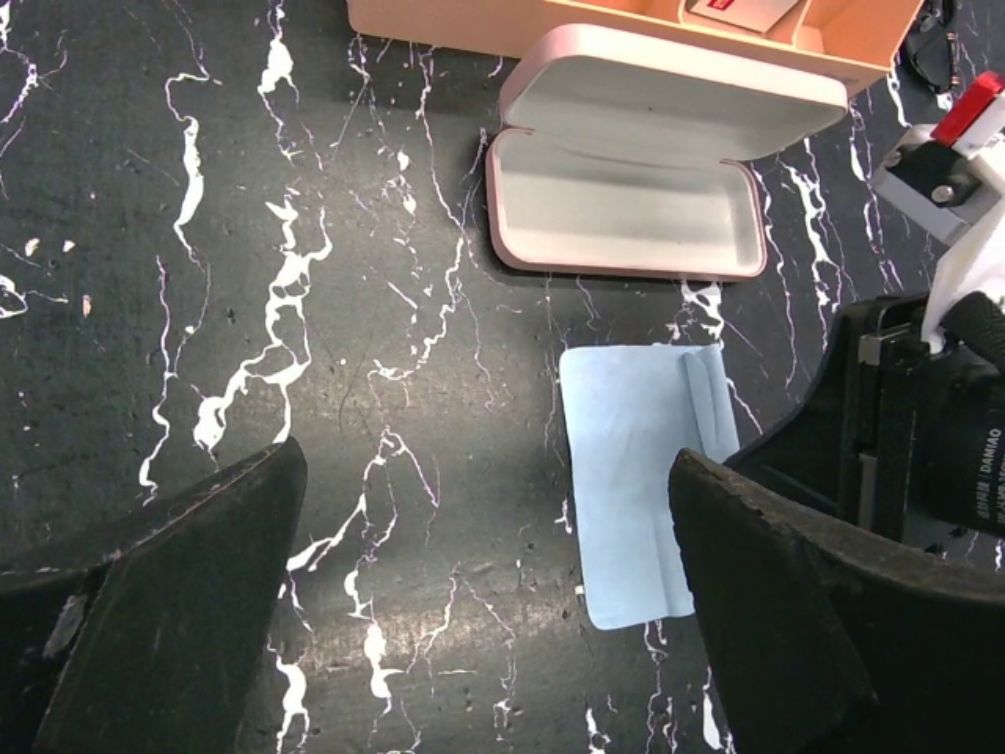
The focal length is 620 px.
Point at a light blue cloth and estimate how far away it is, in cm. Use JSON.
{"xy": [639, 404], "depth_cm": 31.5}
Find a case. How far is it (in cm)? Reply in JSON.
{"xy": [616, 176], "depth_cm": 33.0}
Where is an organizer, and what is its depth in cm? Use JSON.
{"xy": [845, 40], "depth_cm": 40.0}
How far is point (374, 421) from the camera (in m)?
0.265
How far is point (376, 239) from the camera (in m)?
0.279
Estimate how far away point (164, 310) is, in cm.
24.2
